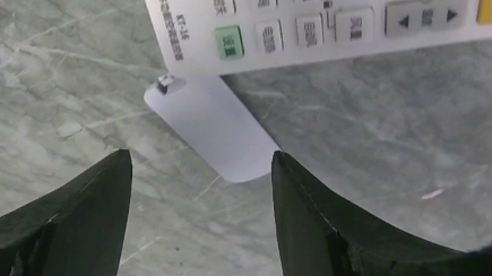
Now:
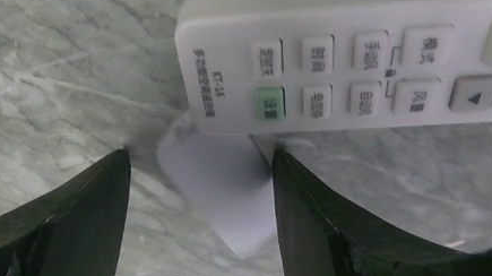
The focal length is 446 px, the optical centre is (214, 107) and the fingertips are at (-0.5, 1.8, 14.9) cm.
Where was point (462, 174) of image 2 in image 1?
[425, 118]
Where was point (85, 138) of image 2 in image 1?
[80, 104]
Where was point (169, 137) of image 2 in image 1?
[152, 90]
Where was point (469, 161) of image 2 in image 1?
[429, 102]
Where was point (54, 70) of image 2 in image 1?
[48, 38]
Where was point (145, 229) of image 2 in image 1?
[142, 196]
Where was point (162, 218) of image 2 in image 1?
[156, 184]
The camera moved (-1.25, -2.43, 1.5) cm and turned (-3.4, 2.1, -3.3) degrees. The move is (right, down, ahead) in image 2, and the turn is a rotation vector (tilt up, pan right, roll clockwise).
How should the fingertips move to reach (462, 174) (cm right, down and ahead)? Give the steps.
In image 1: (425, 118)
Lens distortion: small
Without the rotation = (425, 118) rotated by (3.4, -2.1, 3.3) degrees = (405, 103)
Disparity in y = 103 - 174 = -71 px
Pixels from centre = 103 - 107 = -4 px
Depth = (focal length * move down - pixels from centre * move ahead) / disparity = (446 * (-2.43) - (-4) * 1.5) / (-71) = (-1083.78 - (-6)) / (-71) = -1077.78 / (-71) = 15.2 cm
Right of the camera = (x - centre x) * depth / focal length = (462 - 214) * 15.2 / 446 = 8.5 cm
Down from the camera = (y - centre y) * depth / focal length = (174 - 107) * 15.2 / 446 = 2.3 cm
From the fingertips = (right, down, depth) - fingertips = (8.5, 2.3, 15.2) - (-0.5, 1.8, 14.9) = (9.0, 0.5, 0.3) cm
If I closed now, would that point be between the fingertips? no
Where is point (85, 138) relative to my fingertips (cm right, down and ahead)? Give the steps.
In image 1: (80, 104)
Lens distortion: small
Without the rotation = (80, 104) rotated by (3.4, -2.1, 3.3) degrees = (63, 69)
Disparity in y = 69 - 138 = -69 px
Pixels from centre = 69 - 107 = -38 px
Depth = (focal length * move down - pixels from centre * move ahead) / disparity = (446 * (-2.43) - (-38) * 1.5) / (-69) = (-1083.78 - (-57)) / (-69) = -1026.78 / (-69) = 14.9 cm
Right of the camera = (x - centre x) * depth / focal length = (85 - 214) * 14.9 / 446 = -4.3 cm
Down from the camera = (y - centre y) * depth / focal length = (138 - 107) * 14.9 / 446 = 1.0 cm
From the fingertips = (right, down, depth) - fingertips = (-4.3, 1.0, 14.9) - (-0.5, 1.8, 14.9) = (-3.8, -0.8, 0.0) cm
If I closed now, would that point be between the fingertips? maybe
